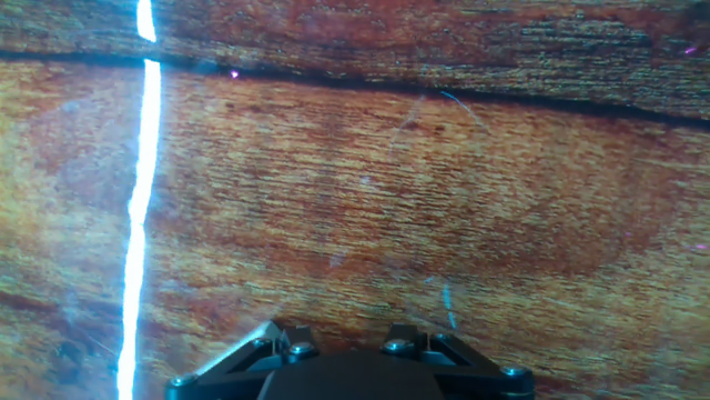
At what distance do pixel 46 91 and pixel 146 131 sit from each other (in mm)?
66

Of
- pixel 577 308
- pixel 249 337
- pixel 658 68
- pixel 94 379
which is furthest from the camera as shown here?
pixel 94 379

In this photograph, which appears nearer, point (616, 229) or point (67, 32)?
point (616, 229)

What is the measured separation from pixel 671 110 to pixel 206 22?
24.6 centimetres

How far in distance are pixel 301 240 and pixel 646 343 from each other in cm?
20.0

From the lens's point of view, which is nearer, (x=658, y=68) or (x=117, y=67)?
(x=658, y=68)

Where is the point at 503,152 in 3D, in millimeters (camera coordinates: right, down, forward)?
(77, -23, 267)

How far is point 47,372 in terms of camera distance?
340mm

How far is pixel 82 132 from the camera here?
30.0 cm

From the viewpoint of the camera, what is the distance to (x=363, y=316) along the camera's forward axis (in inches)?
11.73

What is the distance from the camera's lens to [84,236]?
1.030 ft

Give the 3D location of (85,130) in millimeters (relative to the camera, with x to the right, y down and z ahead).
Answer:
(-162, -38, 299)

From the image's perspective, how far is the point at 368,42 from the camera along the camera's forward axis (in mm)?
265

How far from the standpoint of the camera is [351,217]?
0.287 meters

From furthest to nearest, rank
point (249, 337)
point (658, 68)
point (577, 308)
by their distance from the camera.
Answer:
point (249, 337), point (577, 308), point (658, 68)

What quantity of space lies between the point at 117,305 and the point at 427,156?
217 millimetres

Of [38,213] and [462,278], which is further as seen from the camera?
[38,213]

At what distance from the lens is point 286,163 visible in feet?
0.937

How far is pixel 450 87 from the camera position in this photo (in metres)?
0.264

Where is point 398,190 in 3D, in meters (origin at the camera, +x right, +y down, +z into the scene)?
(0.023, -0.003, 0.279)

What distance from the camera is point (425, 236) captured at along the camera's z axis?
0.283m

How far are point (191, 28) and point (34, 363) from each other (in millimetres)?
250

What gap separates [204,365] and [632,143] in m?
0.280
